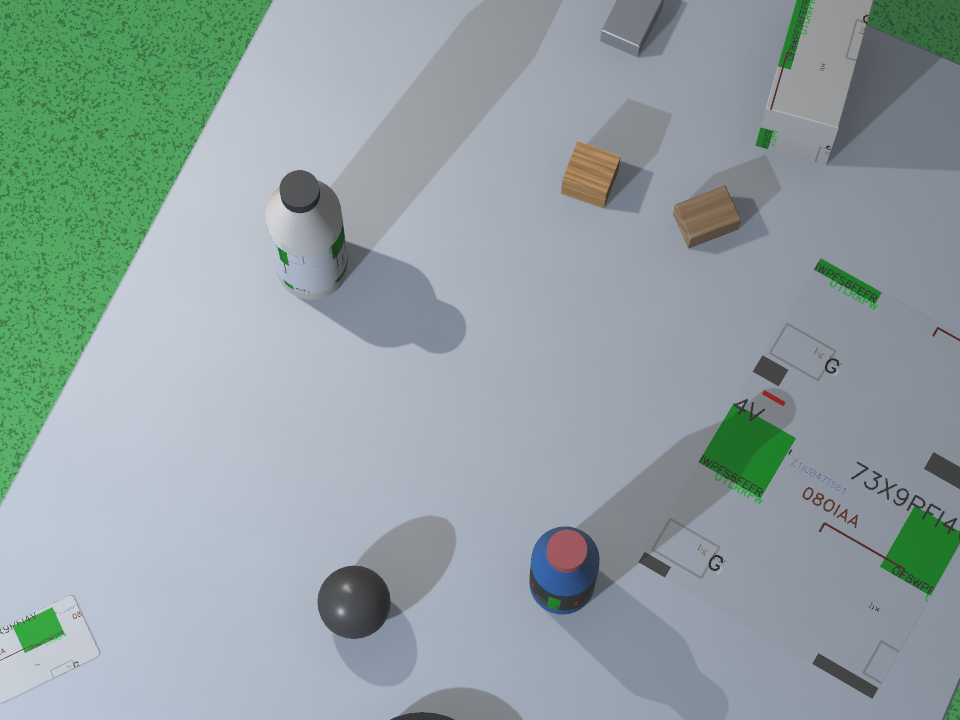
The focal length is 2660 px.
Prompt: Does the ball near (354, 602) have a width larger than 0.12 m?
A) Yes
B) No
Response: B

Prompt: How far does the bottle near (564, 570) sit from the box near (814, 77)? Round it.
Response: 0.5 m

